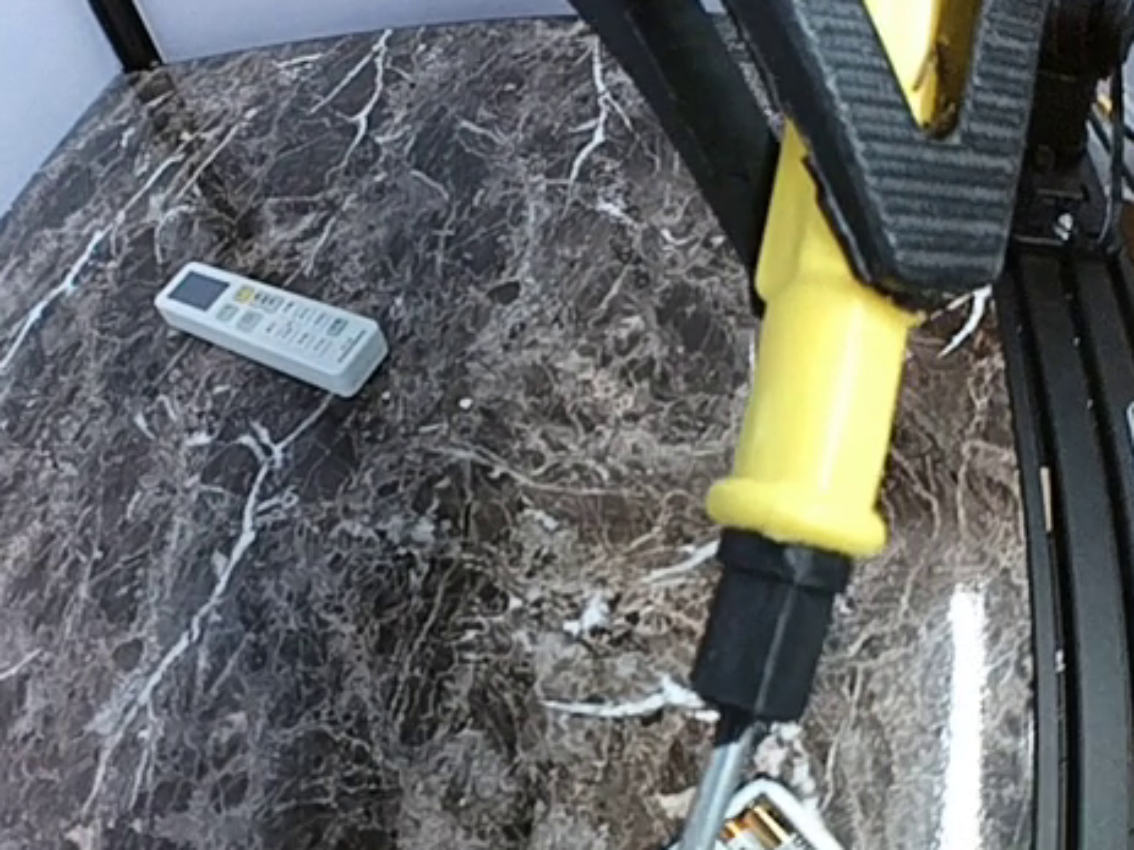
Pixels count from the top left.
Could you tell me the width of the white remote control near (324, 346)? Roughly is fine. Best guess: 4 centimetres.
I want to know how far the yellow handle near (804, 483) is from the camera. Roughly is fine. It's roughly 8 centimetres from the lens.
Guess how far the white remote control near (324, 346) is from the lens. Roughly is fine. About 38 centimetres.
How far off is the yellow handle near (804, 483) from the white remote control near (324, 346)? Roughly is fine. It comes to 34 centimetres.
